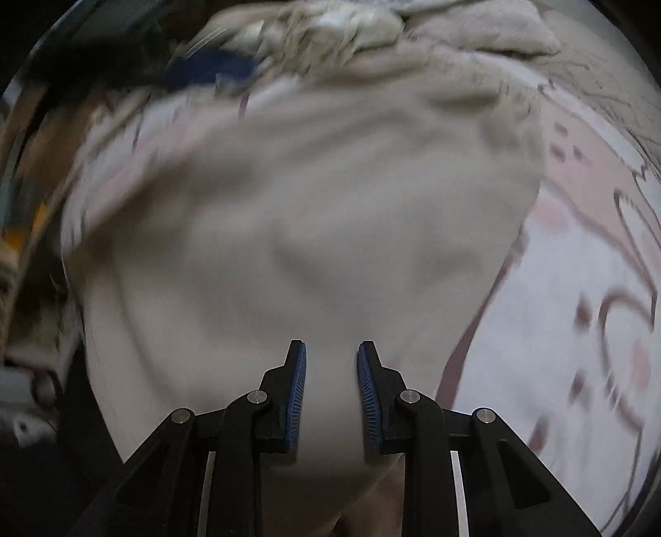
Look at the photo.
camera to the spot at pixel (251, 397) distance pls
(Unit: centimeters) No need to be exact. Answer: Roughly 8 centimeters.
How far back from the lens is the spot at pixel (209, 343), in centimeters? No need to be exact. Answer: Depth: 14 centimeters.
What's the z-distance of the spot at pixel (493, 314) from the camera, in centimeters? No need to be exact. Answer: The spot at pixel (493, 314) sits about 14 centimeters away.
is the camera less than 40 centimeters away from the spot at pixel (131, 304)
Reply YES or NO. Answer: YES.
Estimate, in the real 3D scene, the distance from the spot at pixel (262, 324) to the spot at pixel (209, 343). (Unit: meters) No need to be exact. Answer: About 0.04 meters.
